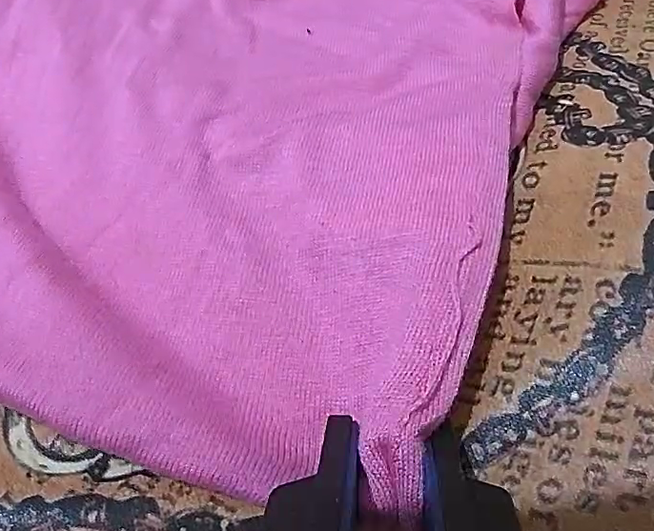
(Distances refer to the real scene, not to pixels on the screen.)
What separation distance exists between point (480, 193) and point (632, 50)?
0.318ft

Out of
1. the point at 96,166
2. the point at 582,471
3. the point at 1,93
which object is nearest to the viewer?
the point at 582,471

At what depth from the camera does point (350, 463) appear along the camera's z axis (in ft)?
0.319

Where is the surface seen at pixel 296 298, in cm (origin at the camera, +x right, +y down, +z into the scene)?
(-0.7, 0.7, 12.8)

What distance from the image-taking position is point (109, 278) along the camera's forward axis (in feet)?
0.436

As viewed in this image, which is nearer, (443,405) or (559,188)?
(443,405)

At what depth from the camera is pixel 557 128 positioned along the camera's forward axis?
6.35 inches

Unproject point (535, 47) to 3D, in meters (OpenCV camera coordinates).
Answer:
(0.065, -0.071, 0.171)

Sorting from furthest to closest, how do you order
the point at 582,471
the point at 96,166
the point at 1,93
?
the point at 1,93 > the point at 96,166 > the point at 582,471

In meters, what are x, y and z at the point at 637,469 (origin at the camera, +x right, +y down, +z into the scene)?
(0.062, 0.041, 0.102)

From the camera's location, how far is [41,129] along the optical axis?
16.5cm

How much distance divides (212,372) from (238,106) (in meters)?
0.082

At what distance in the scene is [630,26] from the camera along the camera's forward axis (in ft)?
0.610

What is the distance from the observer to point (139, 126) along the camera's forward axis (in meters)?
0.162

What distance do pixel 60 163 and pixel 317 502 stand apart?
0.399 ft

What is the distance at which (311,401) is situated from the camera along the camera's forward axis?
0.377 feet

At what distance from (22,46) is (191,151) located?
0.097m

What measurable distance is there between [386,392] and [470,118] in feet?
0.273

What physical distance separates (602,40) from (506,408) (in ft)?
0.468

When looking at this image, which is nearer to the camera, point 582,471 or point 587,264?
point 582,471

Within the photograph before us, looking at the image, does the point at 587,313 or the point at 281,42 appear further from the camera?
the point at 281,42

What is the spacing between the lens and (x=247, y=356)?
0.121 meters

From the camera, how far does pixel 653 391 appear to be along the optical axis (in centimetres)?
10.8
